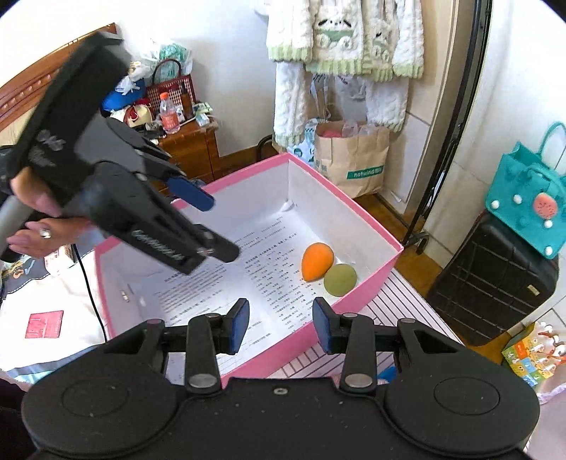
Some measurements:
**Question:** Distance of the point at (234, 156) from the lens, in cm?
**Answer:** Roughly 151.9 cm.

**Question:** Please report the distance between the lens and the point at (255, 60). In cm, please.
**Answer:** Roughly 112.7 cm from the viewpoint.

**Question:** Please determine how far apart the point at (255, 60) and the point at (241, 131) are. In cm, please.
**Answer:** Somewhere around 43.4 cm.

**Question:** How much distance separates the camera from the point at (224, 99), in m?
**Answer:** Maybe 1.232 m.

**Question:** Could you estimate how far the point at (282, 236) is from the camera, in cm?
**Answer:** About 39.4 cm.

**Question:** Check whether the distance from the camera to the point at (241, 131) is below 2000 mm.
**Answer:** Yes

